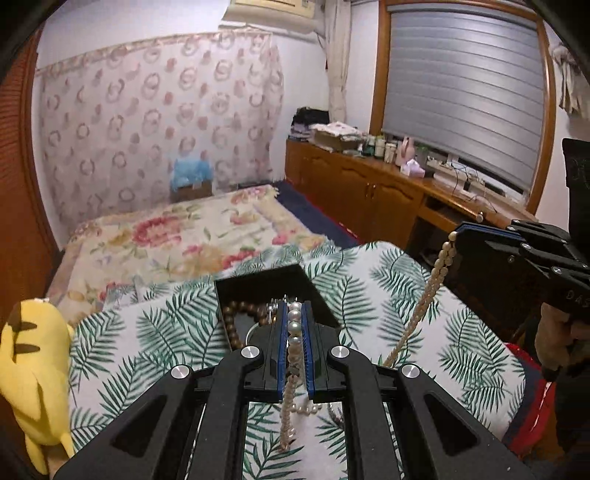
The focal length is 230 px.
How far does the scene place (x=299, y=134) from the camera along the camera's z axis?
202.2 cm

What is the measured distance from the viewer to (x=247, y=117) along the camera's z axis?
5.843 ft

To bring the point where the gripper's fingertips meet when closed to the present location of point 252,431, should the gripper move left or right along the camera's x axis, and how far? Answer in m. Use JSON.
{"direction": "left", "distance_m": 0.045}

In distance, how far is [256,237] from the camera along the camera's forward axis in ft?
3.298

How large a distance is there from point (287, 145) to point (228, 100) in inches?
30.90

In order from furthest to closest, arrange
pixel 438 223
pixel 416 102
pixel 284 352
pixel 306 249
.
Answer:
1. pixel 416 102
2. pixel 438 223
3. pixel 306 249
4. pixel 284 352

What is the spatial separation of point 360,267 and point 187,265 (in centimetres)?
65.5

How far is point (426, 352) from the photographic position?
27.5 cm

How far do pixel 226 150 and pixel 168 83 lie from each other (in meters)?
0.864

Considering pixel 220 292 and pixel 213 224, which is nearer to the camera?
pixel 220 292

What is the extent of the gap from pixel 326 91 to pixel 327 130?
837 mm

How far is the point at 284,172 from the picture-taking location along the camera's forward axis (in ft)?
7.674

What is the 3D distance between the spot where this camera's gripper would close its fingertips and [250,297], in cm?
20.7

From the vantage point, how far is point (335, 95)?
1.756 metres

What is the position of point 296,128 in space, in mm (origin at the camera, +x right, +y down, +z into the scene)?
(19, -1225, 2029)

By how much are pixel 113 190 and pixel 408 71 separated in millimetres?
2669

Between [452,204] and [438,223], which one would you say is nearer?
[452,204]

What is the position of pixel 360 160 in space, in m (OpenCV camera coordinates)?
(0.484, -0.666, 1.522)

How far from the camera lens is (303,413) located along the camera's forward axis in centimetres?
20.7

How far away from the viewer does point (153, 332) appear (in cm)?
26.6

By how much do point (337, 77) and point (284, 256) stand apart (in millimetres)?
1917

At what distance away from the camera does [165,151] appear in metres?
1.576

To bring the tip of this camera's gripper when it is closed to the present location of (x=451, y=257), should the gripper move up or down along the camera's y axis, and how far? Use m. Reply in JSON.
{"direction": "up", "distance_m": 0.031}

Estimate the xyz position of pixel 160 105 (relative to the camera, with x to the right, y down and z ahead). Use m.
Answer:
(-1.099, -1.188, 1.326)

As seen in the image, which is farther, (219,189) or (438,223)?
(219,189)

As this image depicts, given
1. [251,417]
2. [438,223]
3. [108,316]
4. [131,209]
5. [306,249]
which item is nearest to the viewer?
[251,417]

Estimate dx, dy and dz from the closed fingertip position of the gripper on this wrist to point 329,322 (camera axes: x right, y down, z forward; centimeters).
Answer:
(4.3, 5.3, 14.0)
